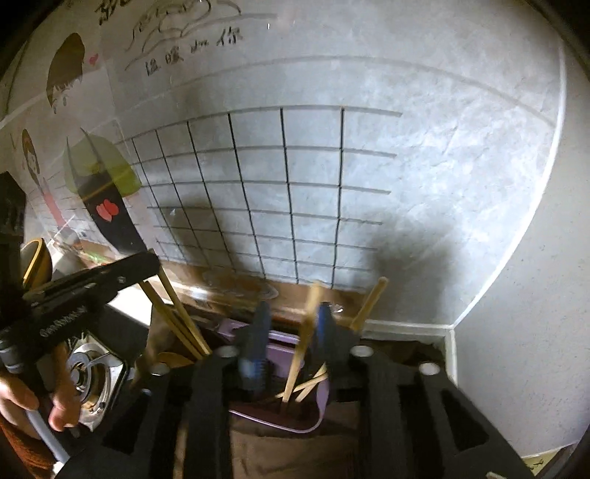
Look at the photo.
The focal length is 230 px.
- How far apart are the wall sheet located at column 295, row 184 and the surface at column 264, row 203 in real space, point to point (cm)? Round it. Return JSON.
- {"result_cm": 4}
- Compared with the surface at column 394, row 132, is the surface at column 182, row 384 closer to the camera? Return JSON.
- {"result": true}
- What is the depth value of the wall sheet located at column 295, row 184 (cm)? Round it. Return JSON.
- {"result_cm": 18}
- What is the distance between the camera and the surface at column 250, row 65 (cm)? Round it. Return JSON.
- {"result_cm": 11}
